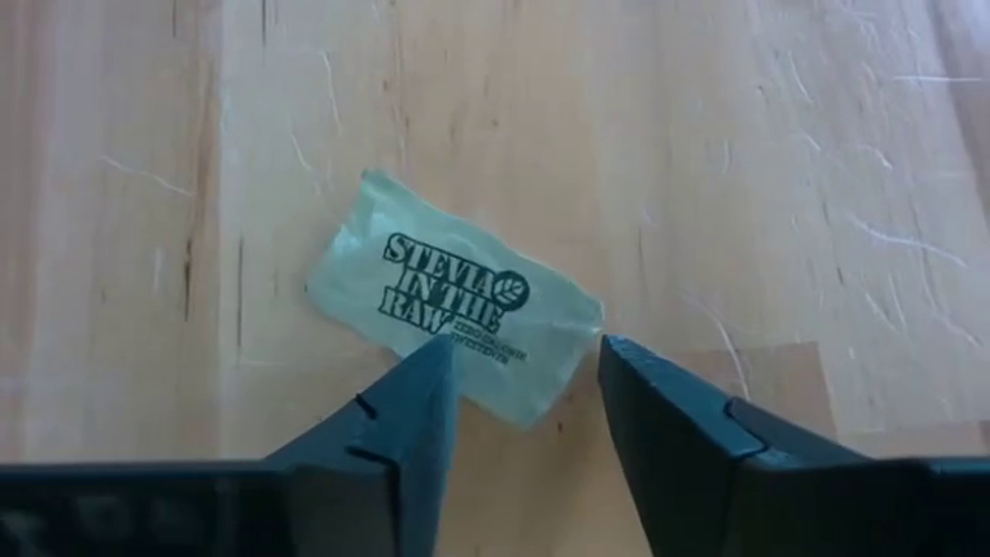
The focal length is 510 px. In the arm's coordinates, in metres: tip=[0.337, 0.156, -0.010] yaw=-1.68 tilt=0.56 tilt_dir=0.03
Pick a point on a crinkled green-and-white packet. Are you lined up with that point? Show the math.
Crinkled green-and-white packet: pixel (418, 277)
Where the gripper would land: (542, 361)
Error right in the image ≈ -0.027 m
Error up in the image ≈ 0.018 m
Image right, in the arm's axes = (cos(yaw), sin(yaw)) = (cos(-1.68), sin(-1.68)) = (-0.109, -0.994)
Image up, in the arm's axes = (-sin(yaw), cos(yaw)) = (0.994, -0.109)
Move = error right × image right + error up × image up = -0.027 × (-0.109, -0.994) + 0.018 × (0.994, -0.109) = (0.021, 0.025) m
Target = tip + move = (0.337, 0.156) + (0.021, 0.025) = (0.358, 0.181) m
Length of the move = √(0.021² + 0.025²) = 0.033 m
Lined up (within 0.02 m)? 0.033 ≥ 0.02, so no
